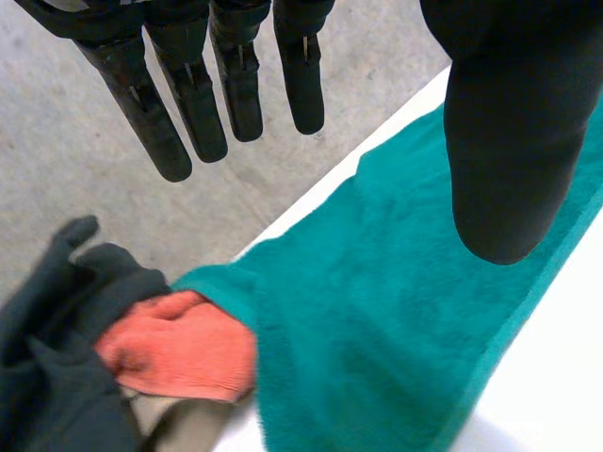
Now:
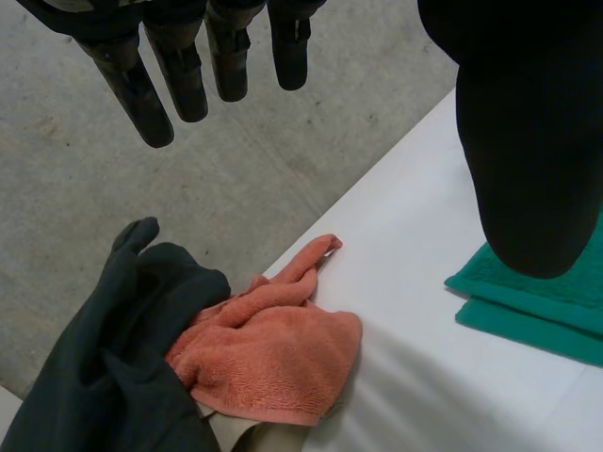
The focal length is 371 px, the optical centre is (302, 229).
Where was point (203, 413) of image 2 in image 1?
[127, 395]
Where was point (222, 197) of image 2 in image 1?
[171, 204]
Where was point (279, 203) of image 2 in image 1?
[227, 213]
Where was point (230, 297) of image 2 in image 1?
[166, 293]
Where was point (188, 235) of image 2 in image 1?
[134, 241]
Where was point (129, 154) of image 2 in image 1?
[76, 158]
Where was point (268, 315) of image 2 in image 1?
[200, 309]
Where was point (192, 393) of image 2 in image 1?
[118, 378]
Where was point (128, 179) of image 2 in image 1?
[74, 182]
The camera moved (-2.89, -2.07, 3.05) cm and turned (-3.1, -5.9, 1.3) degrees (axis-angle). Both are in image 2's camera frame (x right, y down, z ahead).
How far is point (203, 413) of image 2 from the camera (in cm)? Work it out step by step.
Match in image 1: (127, 395)
Lens distortion: small
With the camera's turn undone = (127, 395) rotated by (3.1, 5.9, -1.3) degrees = (178, 369)
Disparity in y = 369 − 413 = -44 px
Pixels from centre = 369 − 229 = 140 px
Depth = (focal length × move down − pixels from centre × move ahead) / disparity = (371 × (-2.07) − 140 × 3.05) / (-44) = (-767.97 − 427) / (-44) = -1194.97 / (-44) = 27.2 cm
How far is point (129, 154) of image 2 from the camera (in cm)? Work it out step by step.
Match in image 1: (76, 158)
Lens distortion: small
With the camera's turn undone = (76, 158) rotated by (3.1, 5.9, -1.3) degrees = (122, 146)
Disparity in y = 146 − 154 = -8 px, too small to triangulate
Depth ≈ 60.6 cm
